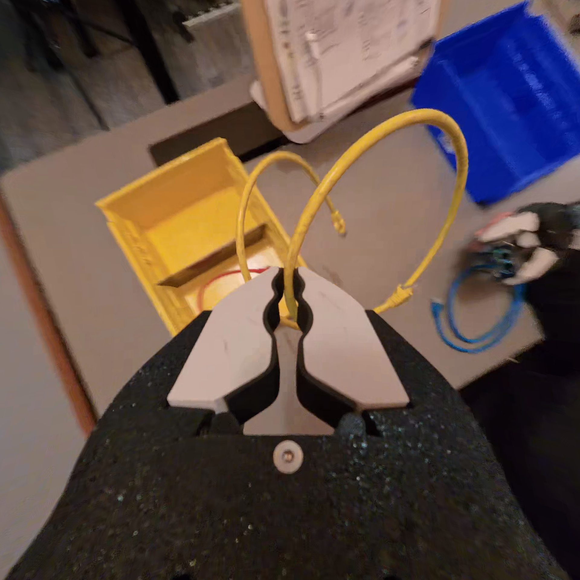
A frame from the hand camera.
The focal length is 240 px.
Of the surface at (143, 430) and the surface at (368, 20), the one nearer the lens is the surface at (143, 430).
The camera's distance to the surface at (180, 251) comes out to 459 mm.
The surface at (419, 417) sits 60 mm from the camera.
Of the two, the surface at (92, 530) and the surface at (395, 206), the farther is the surface at (395, 206).
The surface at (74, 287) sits 442 mm from the camera.
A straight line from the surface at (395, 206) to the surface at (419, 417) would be 508 mm long.
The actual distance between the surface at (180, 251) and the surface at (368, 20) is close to 455 mm.
